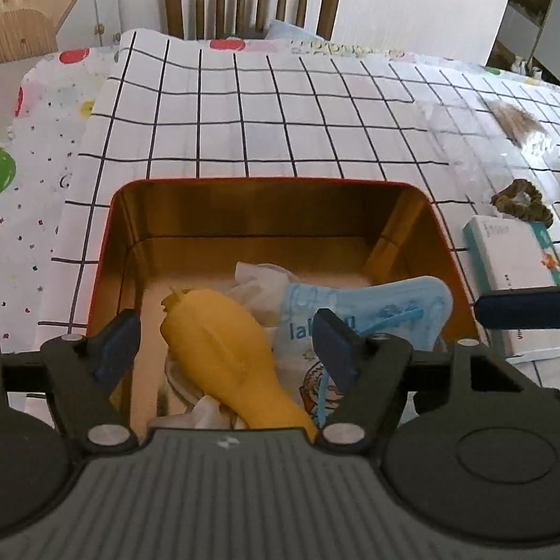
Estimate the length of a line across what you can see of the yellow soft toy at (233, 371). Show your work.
Actual span ≈ 3.6 cm
Edges: (203, 392), (270, 347)
Span in the image = √((270 − 203)² + (392 − 347)²) = 81 px
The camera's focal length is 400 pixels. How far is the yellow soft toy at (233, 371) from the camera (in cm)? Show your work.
Depth = focal length × actual span ÷ span in the image = 400 × 3.6 ÷ 81 = 17.8 cm
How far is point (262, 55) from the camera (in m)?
0.426
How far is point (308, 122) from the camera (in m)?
0.349
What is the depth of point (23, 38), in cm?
42.7
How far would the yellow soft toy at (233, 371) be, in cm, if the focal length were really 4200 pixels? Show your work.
Depth = focal length × actual span ÷ span in the image = 4200 × 3.6 ÷ 81 = 186.7 cm
